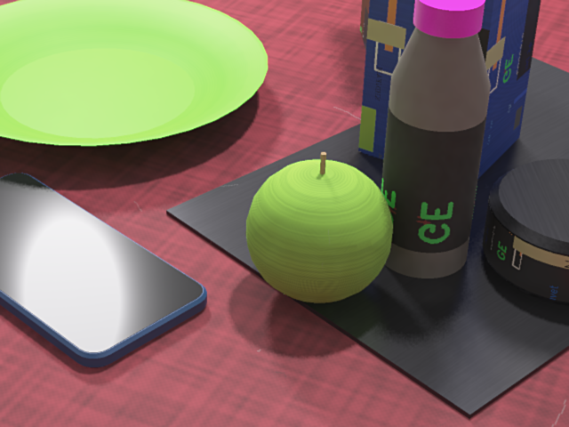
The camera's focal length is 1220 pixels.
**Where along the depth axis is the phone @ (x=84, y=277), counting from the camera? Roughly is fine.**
0.57 meters

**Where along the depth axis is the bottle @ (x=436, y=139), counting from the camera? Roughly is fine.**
0.54 meters

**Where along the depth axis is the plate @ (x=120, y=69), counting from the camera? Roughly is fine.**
0.76 meters

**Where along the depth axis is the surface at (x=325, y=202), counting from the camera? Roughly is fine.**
0.53 meters

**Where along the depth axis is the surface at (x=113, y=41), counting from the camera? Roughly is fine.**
0.79 meters

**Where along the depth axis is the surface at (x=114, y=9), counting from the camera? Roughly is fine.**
0.80 meters

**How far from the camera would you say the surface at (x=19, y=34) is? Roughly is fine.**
0.77 meters

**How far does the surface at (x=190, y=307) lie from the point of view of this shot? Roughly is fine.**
0.56 meters

